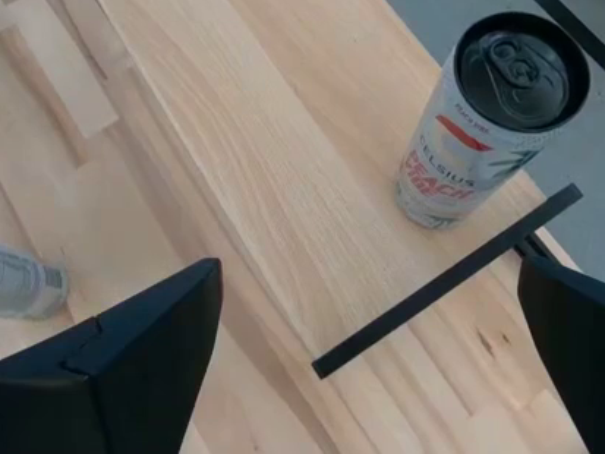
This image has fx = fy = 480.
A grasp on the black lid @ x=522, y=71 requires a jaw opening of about 2.1 inches.
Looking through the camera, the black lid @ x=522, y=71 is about 7.5 inches away.
